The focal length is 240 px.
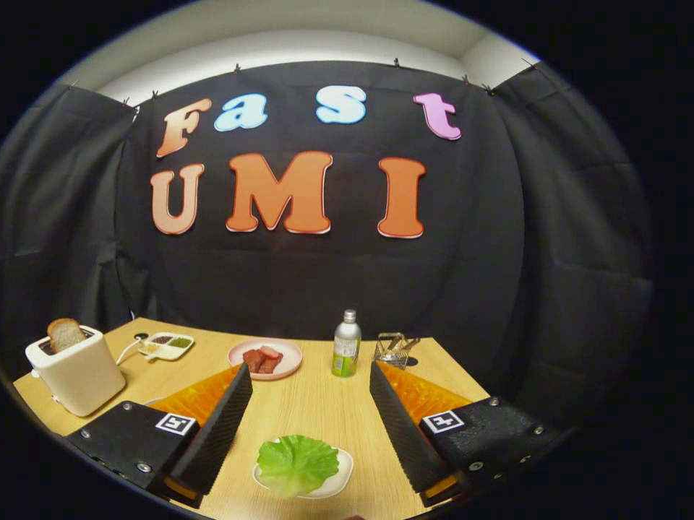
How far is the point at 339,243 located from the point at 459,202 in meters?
0.464

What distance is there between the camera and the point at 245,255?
770 mm

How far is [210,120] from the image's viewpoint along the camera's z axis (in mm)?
717

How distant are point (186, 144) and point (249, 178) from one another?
0.421 m

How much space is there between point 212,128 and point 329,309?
95.6 cm

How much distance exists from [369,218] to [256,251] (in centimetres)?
40.3

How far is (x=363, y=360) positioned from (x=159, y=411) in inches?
22.67

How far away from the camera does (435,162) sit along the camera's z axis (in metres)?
0.747

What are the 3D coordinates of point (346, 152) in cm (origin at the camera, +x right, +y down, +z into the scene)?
(1.1, -41.9, 73.5)

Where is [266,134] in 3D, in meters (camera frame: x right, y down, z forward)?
(-0.276, -0.538, 0.725)

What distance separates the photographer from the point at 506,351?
700 millimetres

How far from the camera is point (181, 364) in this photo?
1.446 ft

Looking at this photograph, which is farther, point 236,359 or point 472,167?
point 472,167

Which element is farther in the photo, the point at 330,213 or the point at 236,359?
the point at 330,213

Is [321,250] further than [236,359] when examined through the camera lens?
Yes

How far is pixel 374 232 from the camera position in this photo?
76.1 cm

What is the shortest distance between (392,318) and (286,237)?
0.481m

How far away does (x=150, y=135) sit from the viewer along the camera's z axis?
71.4cm

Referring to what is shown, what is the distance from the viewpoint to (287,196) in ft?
2.437

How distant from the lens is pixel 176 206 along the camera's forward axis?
0.759 m

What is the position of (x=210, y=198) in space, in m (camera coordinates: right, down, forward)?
(-0.496, -0.273, 0.750)
